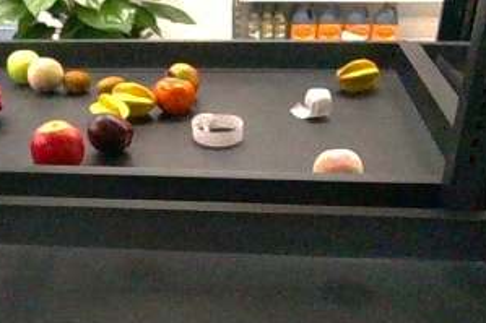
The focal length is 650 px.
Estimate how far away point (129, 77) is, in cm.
154.9
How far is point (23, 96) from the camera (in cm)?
145.7
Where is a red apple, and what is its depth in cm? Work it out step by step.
Position in the image: (56, 145)
Edges: (31, 142), (83, 142)
Span in the image = 83 - 31 = 52 px
Actual span ~ 8.9 cm
Depth = focal length * actual span / span in the image = 650 * 8.9 / 52 = 111.2 cm
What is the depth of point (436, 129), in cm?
120.8
